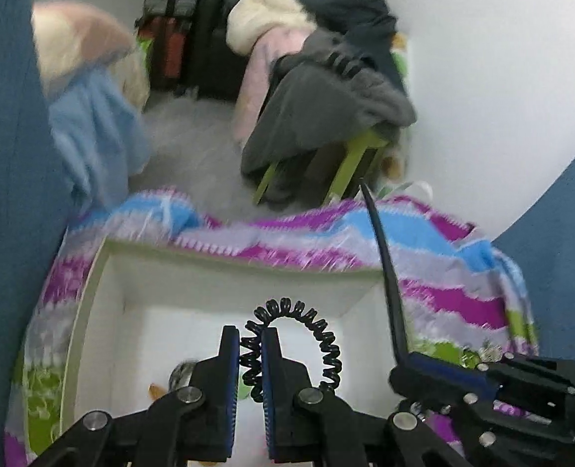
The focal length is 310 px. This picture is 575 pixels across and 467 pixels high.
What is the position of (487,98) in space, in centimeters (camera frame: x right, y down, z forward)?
(53.9, -36.1, 62.9)

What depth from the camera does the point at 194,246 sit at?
13.34 inches

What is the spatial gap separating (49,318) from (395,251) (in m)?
0.442

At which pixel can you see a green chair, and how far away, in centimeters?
(349, 167), 80.5 centimeters

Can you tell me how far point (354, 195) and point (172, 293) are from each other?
727 mm

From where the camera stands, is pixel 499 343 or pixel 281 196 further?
pixel 281 196

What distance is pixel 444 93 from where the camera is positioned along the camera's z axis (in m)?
0.783

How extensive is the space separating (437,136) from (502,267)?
49.6 cm

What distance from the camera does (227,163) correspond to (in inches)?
46.67

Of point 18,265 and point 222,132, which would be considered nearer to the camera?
point 18,265

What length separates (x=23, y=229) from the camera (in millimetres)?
188

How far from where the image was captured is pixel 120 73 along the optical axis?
1.667ft

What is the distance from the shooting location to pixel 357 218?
0.465 metres

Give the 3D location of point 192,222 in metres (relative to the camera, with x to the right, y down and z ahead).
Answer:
(-0.121, -0.015, 0.377)

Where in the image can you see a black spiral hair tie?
(307, 319)

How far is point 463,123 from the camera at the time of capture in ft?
2.361

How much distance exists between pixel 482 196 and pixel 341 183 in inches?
15.39

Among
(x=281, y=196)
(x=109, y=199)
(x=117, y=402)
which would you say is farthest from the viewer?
(x=281, y=196)

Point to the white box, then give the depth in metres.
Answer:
(86,300), 0.164 metres

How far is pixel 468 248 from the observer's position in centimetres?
52.1
